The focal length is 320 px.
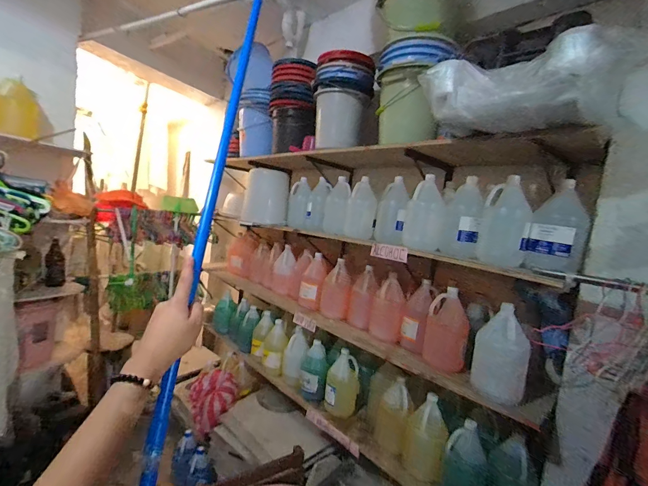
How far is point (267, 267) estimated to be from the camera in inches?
86.56

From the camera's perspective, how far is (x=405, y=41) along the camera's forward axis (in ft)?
4.317

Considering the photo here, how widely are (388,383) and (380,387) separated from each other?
0.078 meters

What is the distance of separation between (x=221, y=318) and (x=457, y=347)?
180.4cm

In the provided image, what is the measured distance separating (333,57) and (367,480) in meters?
1.971

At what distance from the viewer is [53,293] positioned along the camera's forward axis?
180.7 centimetres

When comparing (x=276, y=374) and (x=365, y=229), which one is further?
(x=276, y=374)

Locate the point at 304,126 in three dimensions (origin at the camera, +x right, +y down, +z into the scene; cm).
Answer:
(-11.2, -68.2, 188.9)

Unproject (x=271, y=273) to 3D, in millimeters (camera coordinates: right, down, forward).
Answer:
(-355, 208, 2178)

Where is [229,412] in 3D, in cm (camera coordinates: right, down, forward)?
(-55.2, 99.1, 188.9)

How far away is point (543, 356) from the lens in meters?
1.141

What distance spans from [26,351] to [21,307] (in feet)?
0.808

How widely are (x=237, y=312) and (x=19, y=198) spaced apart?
135.2 cm

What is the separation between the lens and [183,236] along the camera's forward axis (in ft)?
7.316

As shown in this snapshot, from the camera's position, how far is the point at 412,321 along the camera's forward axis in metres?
1.375

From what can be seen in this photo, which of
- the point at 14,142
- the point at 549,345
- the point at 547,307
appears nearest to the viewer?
the point at 547,307

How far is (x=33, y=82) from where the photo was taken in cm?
168.6

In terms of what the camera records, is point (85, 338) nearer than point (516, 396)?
No

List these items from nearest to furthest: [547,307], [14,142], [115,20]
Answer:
1. [547,307]
2. [14,142]
3. [115,20]

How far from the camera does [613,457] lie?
28.86 inches

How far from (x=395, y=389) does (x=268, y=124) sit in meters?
1.720

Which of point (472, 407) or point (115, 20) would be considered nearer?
point (472, 407)

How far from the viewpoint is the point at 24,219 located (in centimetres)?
118.8
